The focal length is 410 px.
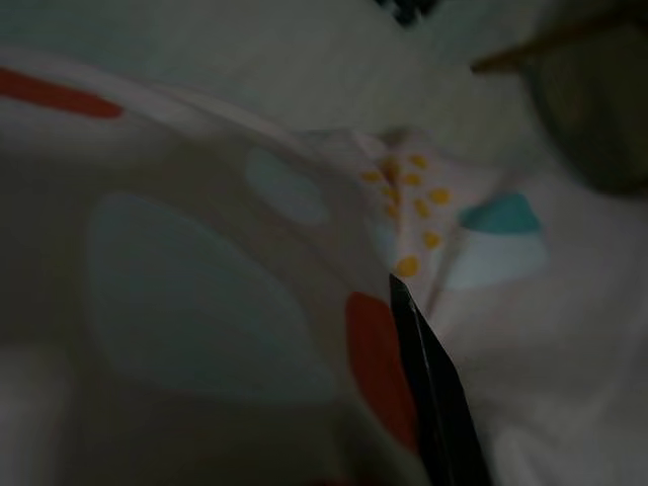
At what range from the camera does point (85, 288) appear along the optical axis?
7.6 centimetres

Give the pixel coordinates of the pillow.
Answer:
[253, 263]

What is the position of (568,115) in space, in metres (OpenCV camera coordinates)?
(0.526, -0.275, 0.896)

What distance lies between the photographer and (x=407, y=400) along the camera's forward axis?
0.07 m

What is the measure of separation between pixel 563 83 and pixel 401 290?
1.01m

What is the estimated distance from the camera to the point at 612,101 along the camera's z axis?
92.8 cm

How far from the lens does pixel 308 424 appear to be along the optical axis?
0.07 metres

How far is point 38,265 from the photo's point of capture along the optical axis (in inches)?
3.04

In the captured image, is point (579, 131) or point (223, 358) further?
point (579, 131)

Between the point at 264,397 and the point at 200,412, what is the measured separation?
0.01 metres

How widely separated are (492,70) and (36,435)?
0.96 metres

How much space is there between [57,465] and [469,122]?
89.4 centimetres

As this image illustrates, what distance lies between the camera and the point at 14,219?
83 millimetres

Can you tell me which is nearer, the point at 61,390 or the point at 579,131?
the point at 61,390

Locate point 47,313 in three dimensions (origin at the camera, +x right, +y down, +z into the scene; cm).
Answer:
(-4.9, 1.2, 7.2)

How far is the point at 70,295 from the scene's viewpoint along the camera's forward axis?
2.93 inches

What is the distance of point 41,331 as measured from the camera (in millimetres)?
70
